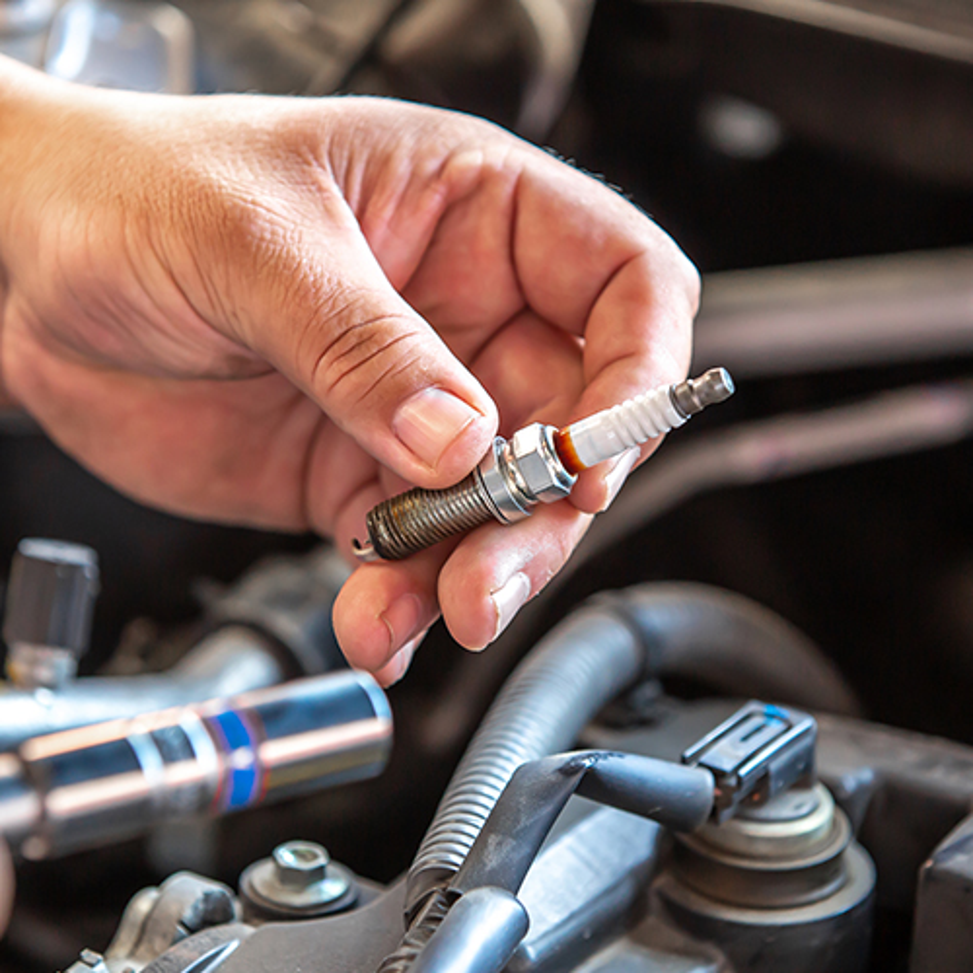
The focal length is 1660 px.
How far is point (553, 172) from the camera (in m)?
0.41
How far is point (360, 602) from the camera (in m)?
0.36
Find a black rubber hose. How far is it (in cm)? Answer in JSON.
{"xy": [610, 670], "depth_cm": 40.8}
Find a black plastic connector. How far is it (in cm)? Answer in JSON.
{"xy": [756, 756], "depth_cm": 34.1}
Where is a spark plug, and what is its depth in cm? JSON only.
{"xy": [532, 469], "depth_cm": 33.8}
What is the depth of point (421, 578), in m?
0.37
